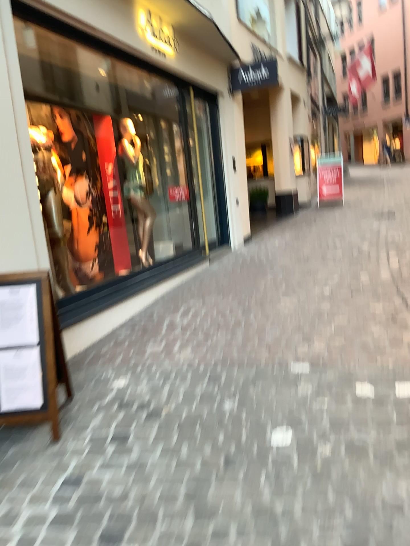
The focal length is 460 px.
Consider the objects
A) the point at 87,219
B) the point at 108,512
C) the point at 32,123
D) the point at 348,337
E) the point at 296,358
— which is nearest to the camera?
the point at 108,512

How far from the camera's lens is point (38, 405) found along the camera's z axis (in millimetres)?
2271

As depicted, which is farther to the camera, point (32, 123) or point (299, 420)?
point (32, 123)

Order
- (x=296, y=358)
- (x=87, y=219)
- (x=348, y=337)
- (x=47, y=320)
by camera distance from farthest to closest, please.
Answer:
(x=87, y=219) → (x=348, y=337) → (x=296, y=358) → (x=47, y=320)

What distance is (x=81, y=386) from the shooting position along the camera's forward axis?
2.87 metres

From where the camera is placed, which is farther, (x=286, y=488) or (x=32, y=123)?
(x=32, y=123)

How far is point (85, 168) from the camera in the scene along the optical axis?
4.94 m

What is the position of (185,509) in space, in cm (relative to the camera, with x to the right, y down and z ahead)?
(-7, 93, 175)

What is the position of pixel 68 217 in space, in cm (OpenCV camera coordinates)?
(-136, -50, 456)

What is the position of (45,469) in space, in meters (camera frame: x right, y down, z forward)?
(-0.72, 0.91, 2.06)

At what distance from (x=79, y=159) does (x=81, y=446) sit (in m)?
3.39

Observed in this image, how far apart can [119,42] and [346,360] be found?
3.34 m

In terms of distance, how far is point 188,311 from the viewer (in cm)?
426

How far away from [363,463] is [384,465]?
0.29 ft

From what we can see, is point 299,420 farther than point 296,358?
No

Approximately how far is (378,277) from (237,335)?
209 cm

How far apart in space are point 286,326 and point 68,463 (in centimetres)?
209

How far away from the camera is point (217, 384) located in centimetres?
278

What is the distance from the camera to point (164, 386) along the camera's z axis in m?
2.80

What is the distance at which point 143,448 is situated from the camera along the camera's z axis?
7.08ft

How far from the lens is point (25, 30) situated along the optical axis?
3344 millimetres

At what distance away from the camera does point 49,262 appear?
4.08m

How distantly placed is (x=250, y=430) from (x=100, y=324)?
193 cm
